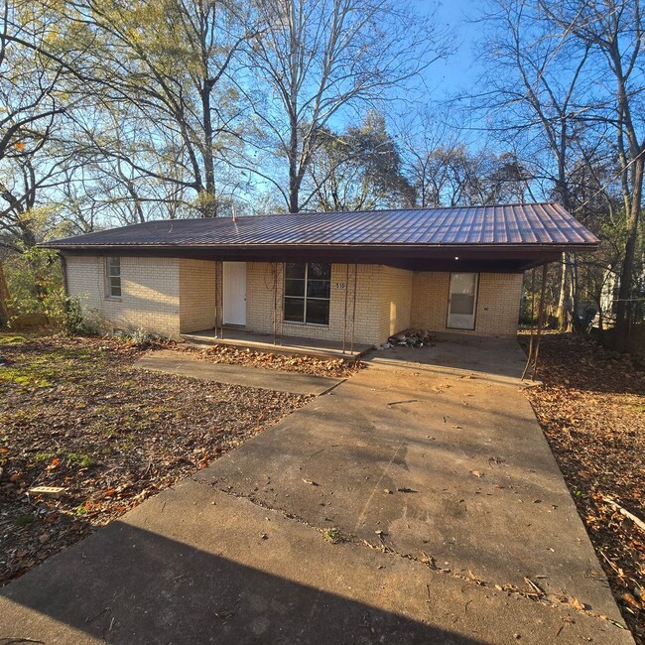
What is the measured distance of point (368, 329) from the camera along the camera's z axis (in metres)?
9.40

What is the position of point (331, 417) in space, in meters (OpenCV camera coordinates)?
(0.13, 1.30, 5.00)

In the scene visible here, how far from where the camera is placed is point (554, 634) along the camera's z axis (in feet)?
6.25

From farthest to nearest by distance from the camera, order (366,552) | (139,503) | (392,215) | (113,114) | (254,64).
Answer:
(254,64) > (392,215) > (113,114) > (139,503) > (366,552)

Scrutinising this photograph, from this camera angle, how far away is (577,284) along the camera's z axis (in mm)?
15039

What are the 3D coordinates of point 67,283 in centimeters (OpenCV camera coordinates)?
(-858, -132, 1228)

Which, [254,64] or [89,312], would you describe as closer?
[89,312]

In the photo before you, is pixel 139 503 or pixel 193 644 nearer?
pixel 193 644

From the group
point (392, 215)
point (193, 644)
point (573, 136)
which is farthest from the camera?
point (573, 136)

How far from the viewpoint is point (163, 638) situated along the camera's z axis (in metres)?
1.83

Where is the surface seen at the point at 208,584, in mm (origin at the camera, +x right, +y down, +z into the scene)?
(-673, 1554, 2158)

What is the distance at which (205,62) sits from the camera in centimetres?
1925

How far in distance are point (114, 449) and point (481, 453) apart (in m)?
3.98

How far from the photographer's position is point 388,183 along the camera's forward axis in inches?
885

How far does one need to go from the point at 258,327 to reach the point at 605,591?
947cm

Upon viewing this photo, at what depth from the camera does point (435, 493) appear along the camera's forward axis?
10.6 feet

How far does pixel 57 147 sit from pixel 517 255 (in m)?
17.5

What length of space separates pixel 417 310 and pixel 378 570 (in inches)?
454

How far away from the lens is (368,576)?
7.43ft

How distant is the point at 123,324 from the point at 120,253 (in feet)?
7.05

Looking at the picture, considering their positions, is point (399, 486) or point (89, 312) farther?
point (89, 312)

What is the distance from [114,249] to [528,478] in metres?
11.4

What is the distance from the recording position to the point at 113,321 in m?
11.3
